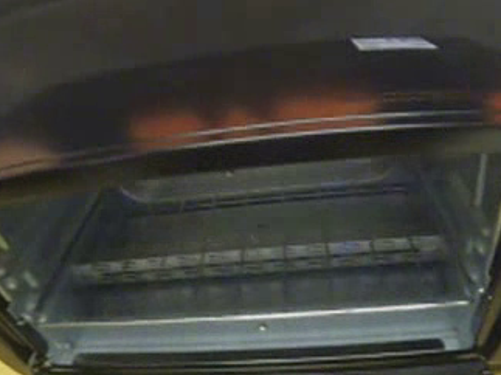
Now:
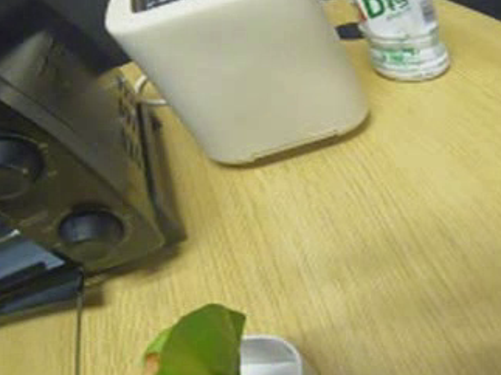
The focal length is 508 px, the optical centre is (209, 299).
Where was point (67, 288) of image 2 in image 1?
out of view
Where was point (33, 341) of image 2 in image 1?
out of view
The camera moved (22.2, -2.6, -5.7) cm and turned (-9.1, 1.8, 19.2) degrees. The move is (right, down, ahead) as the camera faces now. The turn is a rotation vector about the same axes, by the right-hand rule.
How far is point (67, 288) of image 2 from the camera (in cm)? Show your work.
In image 1: out of view, so can't triangulate
Depth by eye: about 31.1 cm
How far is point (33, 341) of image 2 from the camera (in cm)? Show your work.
In image 1: out of view, so can't triangulate
Depth by eye: about 33.0 cm
